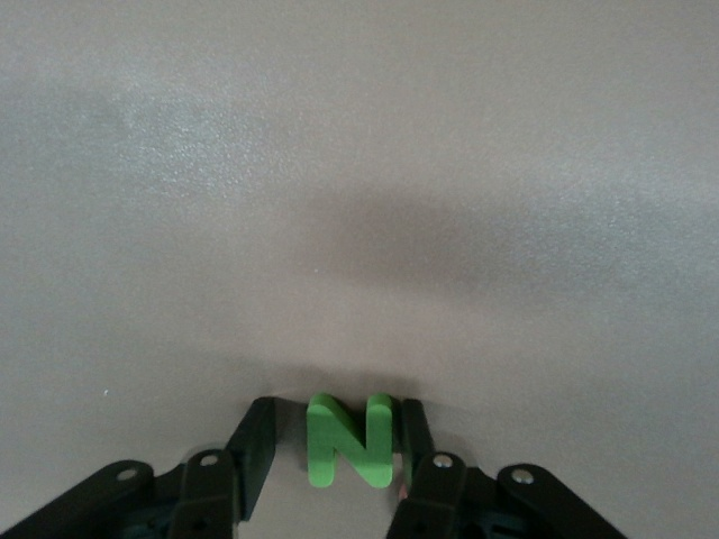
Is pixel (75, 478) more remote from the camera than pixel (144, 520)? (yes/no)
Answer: yes
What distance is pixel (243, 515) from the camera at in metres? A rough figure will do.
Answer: 0.12
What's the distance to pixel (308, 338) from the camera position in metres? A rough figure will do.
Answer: 0.15
